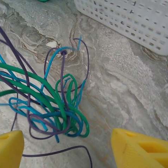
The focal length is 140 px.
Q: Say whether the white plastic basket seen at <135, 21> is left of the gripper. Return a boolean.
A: False
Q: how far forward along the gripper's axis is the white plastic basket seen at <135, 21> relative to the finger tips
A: Around 0.136 metres
